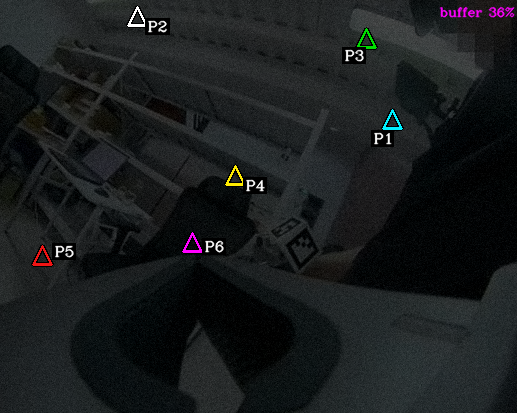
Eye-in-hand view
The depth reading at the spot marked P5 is 1.2 metres.
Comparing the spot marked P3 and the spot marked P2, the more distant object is the spot marked P2.
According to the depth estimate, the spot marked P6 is 1.3 metres from the camera.
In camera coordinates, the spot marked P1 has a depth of 2.2 metres.
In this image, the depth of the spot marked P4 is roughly 2.1 metres.
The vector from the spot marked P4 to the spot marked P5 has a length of 1.8 metres.
